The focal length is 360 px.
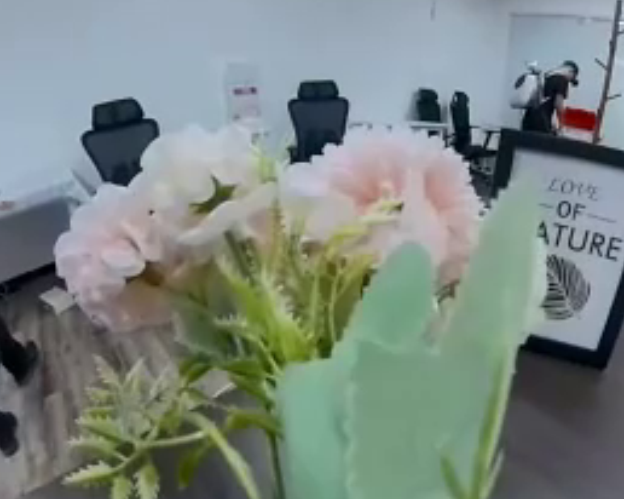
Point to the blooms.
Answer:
(301,207)

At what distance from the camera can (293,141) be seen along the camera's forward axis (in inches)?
143.28

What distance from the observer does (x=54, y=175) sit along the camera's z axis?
260.5 cm

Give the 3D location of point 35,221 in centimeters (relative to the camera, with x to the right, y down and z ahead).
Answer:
(-212.5, -32.7, 260.5)

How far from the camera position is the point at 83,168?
2727 mm

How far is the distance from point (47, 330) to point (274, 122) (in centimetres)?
255.9

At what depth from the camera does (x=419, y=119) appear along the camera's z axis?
4450mm

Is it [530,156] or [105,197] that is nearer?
[105,197]

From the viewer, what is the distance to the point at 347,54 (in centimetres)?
376.8

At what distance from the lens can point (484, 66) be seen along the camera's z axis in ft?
15.650

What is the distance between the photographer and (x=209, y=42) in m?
3.068

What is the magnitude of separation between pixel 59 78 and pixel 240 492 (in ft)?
10.788

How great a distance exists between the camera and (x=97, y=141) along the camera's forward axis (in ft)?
7.762

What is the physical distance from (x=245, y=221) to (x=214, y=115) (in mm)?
3449

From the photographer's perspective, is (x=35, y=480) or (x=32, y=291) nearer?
(x=35, y=480)

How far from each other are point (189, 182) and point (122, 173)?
8.963 feet

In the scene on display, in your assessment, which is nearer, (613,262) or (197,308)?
(197,308)

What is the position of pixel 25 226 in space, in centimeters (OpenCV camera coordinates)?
(-219.6, -29.8, 257.0)
